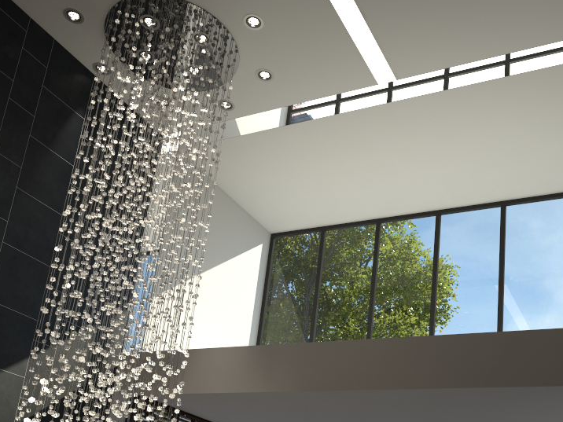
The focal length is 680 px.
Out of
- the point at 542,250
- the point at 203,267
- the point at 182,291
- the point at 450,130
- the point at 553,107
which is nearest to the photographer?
the point at 182,291

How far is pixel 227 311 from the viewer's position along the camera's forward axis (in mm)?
9224

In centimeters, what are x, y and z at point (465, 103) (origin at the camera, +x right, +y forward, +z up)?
(191, 735, 109)

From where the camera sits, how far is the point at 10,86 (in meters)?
6.80

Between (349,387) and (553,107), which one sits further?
(553,107)

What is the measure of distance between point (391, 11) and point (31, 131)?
3.52 metres

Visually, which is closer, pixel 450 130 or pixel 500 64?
pixel 500 64

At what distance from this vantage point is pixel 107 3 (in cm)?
689

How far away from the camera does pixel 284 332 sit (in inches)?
378

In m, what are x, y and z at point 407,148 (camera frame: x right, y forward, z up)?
(1.48, 8.18, 0.71)

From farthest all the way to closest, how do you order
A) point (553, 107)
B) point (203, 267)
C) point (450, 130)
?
1. point (203, 267)
2. point (450, 130)
3. point (553, 107)

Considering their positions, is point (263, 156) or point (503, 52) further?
point (263, 156)

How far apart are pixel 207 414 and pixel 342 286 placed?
2.72 metres

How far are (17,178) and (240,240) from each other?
3700 mm

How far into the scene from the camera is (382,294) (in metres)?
9.11

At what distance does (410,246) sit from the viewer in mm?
9263

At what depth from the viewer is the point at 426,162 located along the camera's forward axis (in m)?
8.36

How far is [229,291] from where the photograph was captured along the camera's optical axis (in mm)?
9353

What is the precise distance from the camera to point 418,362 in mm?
5903

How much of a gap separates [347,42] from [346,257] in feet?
11.8

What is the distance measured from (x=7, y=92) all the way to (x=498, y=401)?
209 inches

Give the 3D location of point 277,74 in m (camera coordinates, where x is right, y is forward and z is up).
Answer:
(-0.03, 7.39, 1.35)

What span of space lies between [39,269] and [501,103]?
16.1 feet
